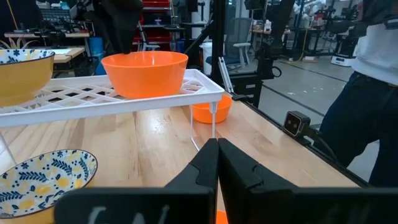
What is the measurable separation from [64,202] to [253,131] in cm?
46.7

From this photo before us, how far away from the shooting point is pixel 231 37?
3.552 meters

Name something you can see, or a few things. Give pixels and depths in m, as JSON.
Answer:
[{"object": "person", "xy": [367, 93], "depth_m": 0.474}]

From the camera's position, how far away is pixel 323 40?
13.026 ft

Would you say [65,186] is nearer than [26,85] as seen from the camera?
No

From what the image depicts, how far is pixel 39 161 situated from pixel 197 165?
1.055ft

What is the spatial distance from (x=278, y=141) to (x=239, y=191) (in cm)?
40.2

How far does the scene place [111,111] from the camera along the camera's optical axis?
0.762ft

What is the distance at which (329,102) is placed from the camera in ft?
7.911

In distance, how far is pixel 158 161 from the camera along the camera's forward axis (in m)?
0.373

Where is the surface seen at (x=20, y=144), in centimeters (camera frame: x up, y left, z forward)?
(-6.3, 37.8, 41.7)

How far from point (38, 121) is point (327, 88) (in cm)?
340.1

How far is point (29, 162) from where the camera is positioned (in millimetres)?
280

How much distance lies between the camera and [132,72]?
0.779 ft

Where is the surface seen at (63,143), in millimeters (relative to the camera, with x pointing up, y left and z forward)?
(-62, 291, 424)

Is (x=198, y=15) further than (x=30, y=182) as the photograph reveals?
Yes

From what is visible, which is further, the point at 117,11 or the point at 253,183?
the point at 117,11

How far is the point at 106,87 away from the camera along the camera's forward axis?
32.2cm
